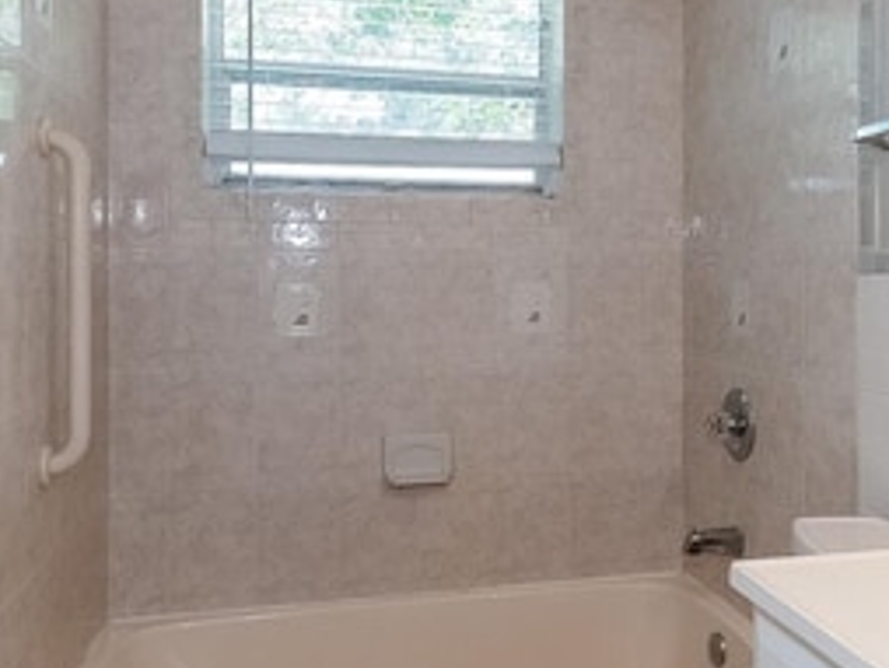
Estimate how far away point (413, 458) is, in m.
2.471
